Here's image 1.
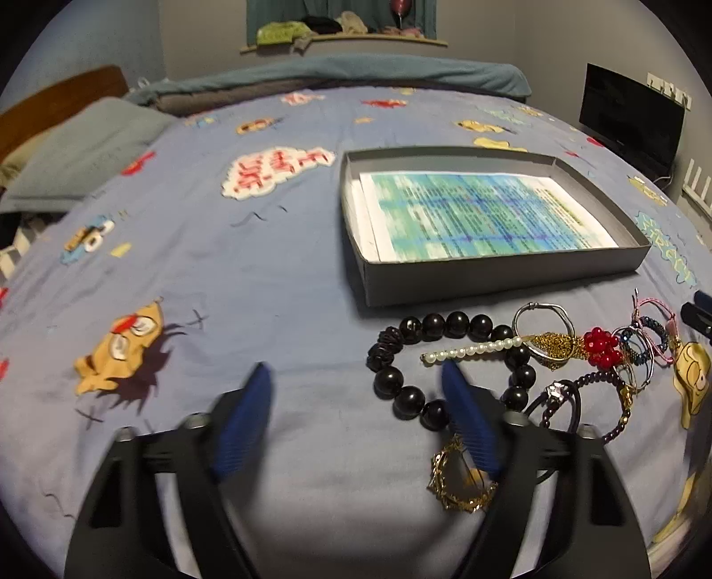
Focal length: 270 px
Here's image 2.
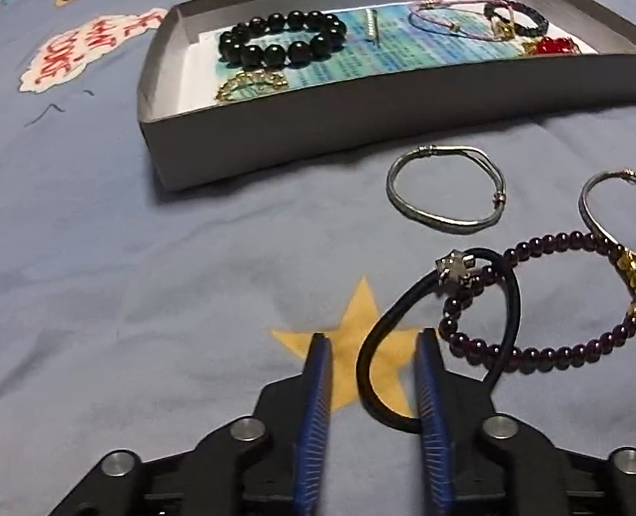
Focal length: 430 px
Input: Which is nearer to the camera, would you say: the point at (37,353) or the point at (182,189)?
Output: The point at (37,353)
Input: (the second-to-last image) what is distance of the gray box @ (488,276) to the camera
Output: 15.2 cm
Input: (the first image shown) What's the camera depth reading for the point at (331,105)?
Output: 60.6 cm
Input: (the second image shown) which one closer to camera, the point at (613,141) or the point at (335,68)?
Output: The point at (613,141)
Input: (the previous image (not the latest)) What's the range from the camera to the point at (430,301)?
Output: 16.9 cm
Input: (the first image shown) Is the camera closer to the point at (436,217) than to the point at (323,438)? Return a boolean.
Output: False
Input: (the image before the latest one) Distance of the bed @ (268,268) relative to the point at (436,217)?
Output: 15.1 cm
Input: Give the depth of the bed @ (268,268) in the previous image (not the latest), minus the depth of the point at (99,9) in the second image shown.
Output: -20.4 cm
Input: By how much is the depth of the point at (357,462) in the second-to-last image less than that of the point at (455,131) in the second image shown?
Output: 7.8 cm
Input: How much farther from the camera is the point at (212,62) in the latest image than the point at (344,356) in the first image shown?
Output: 11.4 cm
